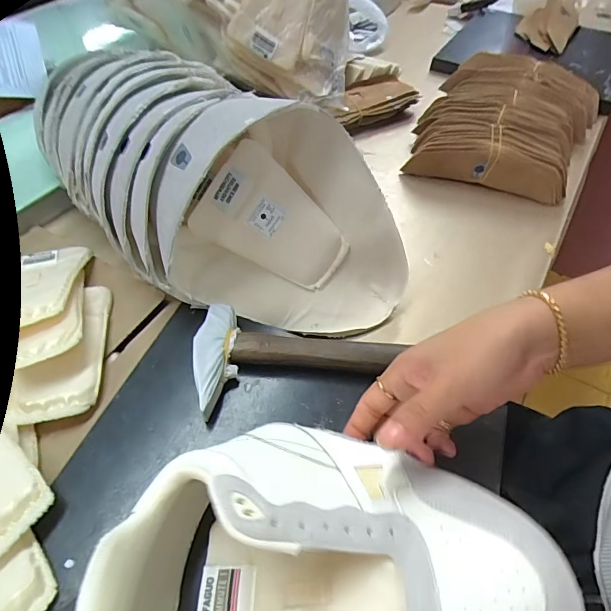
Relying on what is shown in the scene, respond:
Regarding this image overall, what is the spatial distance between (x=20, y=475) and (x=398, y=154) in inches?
22.37

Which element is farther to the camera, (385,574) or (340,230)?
(340,230)

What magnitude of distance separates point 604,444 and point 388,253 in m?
0.251

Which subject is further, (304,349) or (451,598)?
(304,349)

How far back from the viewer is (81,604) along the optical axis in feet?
0.624

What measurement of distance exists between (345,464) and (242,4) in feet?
1.864

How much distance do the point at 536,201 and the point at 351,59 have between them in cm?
34.1

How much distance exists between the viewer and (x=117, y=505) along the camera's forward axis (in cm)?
29.2

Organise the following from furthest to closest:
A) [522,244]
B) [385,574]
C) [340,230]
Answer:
[522,244] → [340,230] → [385,574]

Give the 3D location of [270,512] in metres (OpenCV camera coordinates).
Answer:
(-0.018, 0.106, 0.217)

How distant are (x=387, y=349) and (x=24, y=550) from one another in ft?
0.935

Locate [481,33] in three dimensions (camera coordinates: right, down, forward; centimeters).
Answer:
(35.8, -55.5, 86.5)

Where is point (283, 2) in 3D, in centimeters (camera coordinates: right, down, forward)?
(-2.8, -38.2, 53.6)

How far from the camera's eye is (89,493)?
29.6cm

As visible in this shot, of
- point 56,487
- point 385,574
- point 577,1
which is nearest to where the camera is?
point 385,574

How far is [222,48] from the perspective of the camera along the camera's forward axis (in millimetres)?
588

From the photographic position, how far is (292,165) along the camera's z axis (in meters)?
0.372

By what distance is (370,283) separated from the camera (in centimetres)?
42.9

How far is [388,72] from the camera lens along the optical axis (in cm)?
65.4

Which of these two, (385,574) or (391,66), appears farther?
(391,66)

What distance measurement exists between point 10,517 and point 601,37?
1.095 metres

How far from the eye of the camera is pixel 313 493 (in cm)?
23.8

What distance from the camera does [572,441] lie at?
37.9cm
